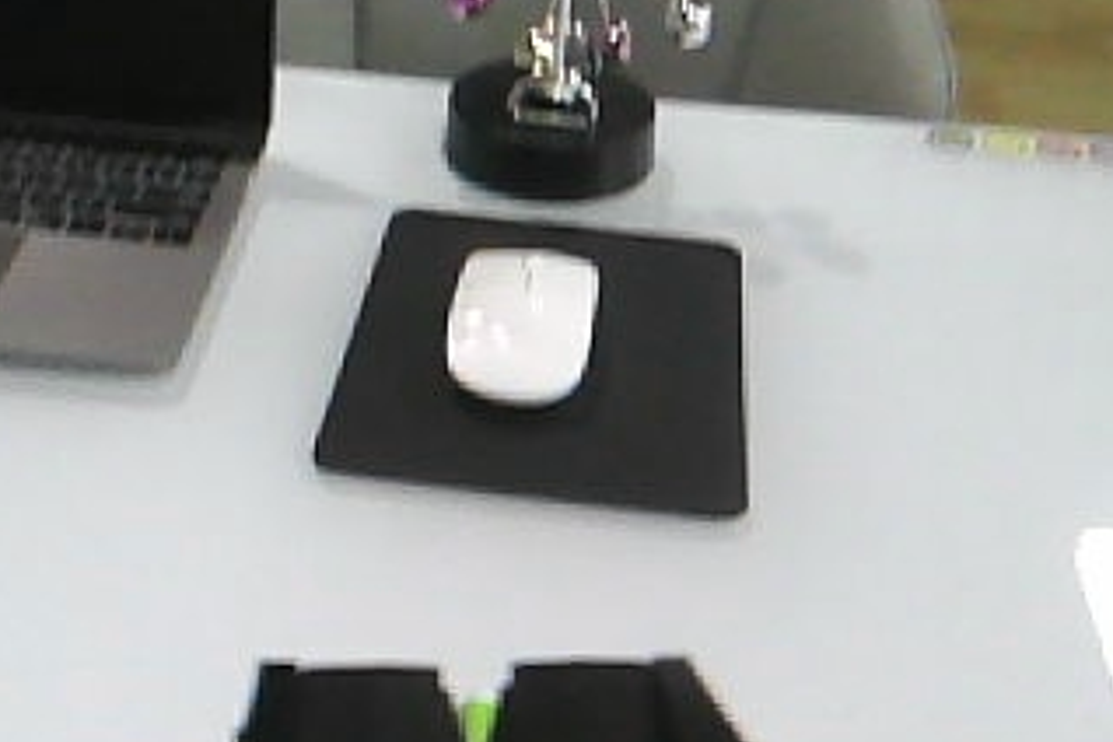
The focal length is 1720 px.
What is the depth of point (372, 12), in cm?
108.7
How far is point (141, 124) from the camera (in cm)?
84.7
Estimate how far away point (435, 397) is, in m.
0.683
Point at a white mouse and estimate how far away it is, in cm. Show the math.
Position in the image: (523, 306)
Opposite edges: (448, 316), (590, 336)
Apparent size = √((590 − 448)² + (336 − 316)²) = 143 px
Real size ≈ 5.8 cm
Distance from the camera = focal length × real size ÷ apparent size = 1720 × 5.8 ÷ 143 = 69.8 cm
